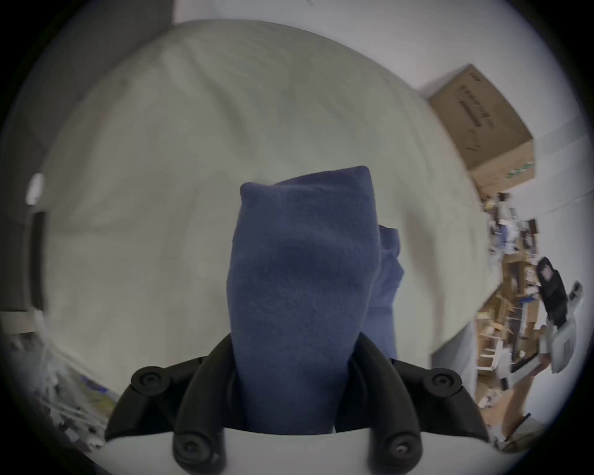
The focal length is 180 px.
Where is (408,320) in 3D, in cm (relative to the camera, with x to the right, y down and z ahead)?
(17.1, 12.7, 21.8)

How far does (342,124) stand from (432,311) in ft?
1.22

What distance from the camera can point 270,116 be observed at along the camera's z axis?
0.21 metres

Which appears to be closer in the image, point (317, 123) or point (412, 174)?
point (317, 123)

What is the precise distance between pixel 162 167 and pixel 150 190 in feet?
0.10

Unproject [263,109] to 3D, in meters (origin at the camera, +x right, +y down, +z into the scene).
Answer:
(-0.049, -0.187, 0.207)

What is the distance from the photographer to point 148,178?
0.14 metres

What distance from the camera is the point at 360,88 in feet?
1.08

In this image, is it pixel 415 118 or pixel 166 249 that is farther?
pixel 415 118

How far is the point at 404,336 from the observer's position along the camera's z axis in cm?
21.0

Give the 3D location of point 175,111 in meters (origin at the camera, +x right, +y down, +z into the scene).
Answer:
(-0.168, -0.176, 0.162)

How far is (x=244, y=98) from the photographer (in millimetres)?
200

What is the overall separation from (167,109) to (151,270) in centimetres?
21.9

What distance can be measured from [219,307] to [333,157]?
0.23 metres

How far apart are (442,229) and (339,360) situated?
392 mm

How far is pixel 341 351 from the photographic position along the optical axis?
0.201ft

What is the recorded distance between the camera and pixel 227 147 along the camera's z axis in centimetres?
17.8

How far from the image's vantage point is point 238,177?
17.5cm

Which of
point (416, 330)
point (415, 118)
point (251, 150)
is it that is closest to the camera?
point (251, 150)

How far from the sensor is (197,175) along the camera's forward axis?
16.1 centimetres

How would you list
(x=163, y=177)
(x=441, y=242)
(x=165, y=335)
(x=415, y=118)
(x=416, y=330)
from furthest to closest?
(x=415, y=118) > (x=441, y=242) > (x=416, y=330) > (x=163, y=177) > (x=165, y=335)

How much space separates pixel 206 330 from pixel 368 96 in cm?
55.5

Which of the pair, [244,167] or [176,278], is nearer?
[176,278]
